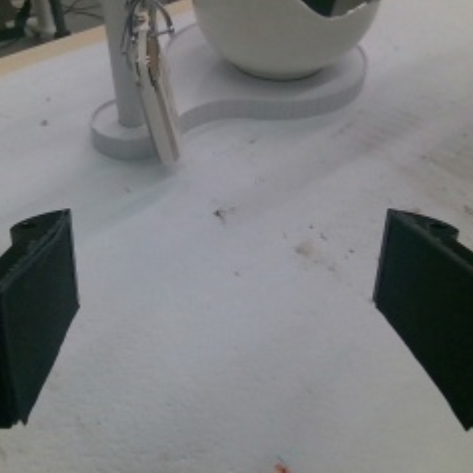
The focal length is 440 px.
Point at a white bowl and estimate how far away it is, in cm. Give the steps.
Location: (281, 41)
Edge pixels: (205, 36), (361, 36)
Apparent size = 361 - 205 = 156 px
Physical size: about 10.8 cm
Distance = focal length * physical size / apparent size = 440 * 10.8 / 156 = 30.5 cm
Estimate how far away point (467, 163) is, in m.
0.281
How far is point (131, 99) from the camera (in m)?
0.280
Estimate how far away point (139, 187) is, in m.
0.266
